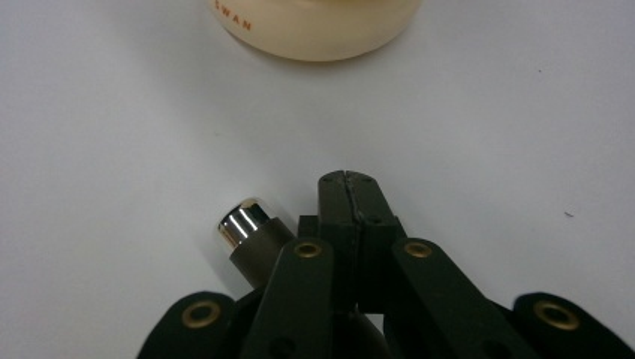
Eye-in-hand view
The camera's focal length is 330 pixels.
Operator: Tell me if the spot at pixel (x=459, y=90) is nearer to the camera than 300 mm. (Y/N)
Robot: Y
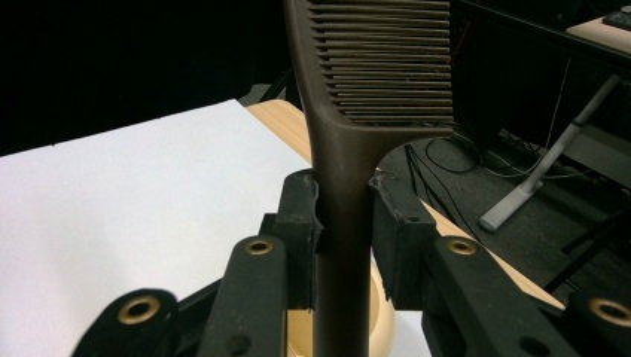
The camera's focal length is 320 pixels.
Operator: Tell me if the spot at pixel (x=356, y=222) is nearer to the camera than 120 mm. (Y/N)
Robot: Y
